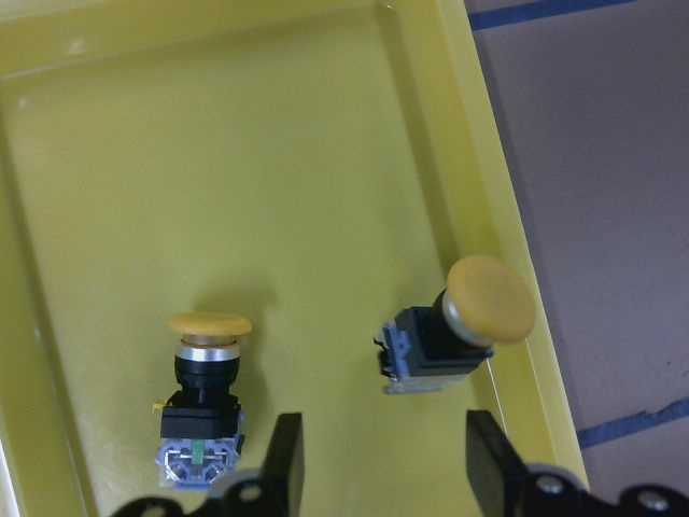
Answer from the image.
For the fingers to line up with the yellow button at pixel <491, 298>, the hand should shift 0.05m right.
In image space, the end effector points at the yellow button at pixel <491, 298> after moving up.
